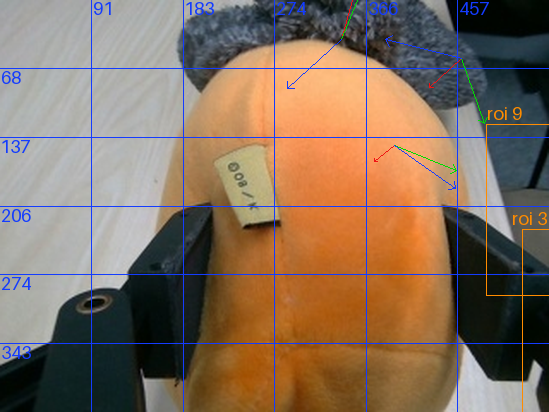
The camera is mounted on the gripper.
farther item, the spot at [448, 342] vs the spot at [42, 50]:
spot at [42, 50]
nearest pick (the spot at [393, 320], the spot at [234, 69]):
spot at [393, 320]
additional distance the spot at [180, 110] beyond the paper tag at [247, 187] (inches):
8
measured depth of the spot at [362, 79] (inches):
3
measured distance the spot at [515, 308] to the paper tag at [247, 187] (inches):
2
